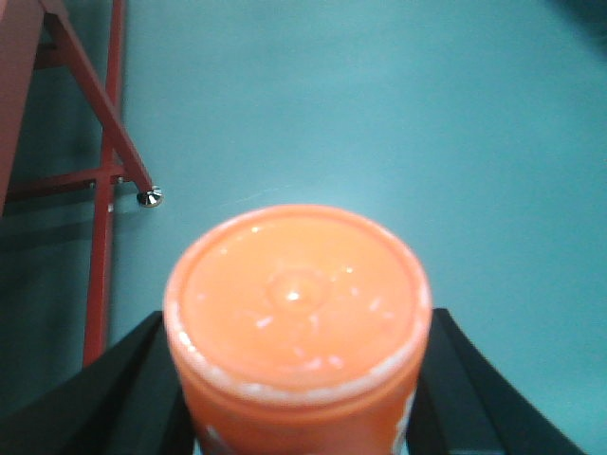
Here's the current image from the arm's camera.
What's the additional depth of pixel (410, 61) compared with pixel (144, 180)? Measure in m.
Answer: 0.33
which one is more distant pixel (229, 406) or pixel (24, 306)
Answer: pixel (24, 306)
Distance from camera: which is greater, pixel (275, 192) or pixel (254, 429)?
Answer: pixel (275, 192)
Range to pixel (497, 112)? Measure in m.
Answer: 1.55
